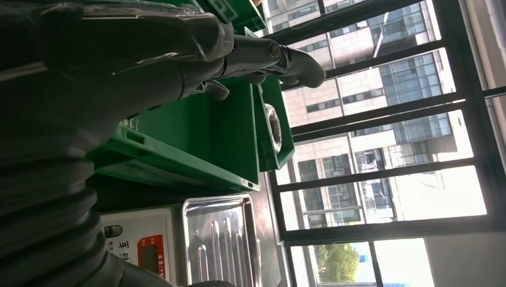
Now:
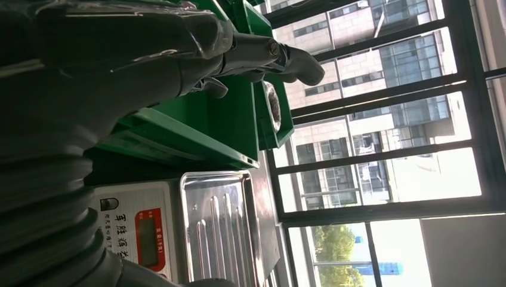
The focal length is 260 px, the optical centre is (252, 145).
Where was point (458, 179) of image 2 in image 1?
[463, 197]
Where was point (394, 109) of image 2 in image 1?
[396, 126]
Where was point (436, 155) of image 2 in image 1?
[439, 173]
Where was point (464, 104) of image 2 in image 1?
[465, 122]
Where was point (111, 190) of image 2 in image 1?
[115, 217]
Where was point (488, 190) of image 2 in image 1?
[493, 209]
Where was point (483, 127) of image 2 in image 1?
[485, 145]
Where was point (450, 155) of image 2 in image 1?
[454, 173]
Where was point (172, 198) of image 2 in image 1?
[174, 225]
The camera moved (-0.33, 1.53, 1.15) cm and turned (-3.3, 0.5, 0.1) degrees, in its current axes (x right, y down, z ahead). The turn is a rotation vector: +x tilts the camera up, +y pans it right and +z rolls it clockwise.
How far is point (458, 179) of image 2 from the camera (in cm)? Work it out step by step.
Same point in image 1: (463, 197)
Lens distortion: small
Without the rotation = (463, 197) rotated by (3.3, -0.5, -0.1) degrees = (457, 181)
Parallax in y = 181 − 179 = 2 px, too small to triangulate
Depth by eye ≈ 180.6 cm
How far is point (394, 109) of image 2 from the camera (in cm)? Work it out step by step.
Same point in image 1: (396, 126)
Lens distortion: small
Without the rotation = (396, 126) rotated by (3.3, -0.5, -0.1) degrees = (394, 111)
Parallax in y = 111 − 109 = 2 px, too small to triangulate
Depth by eye ≈ 201.8 cm
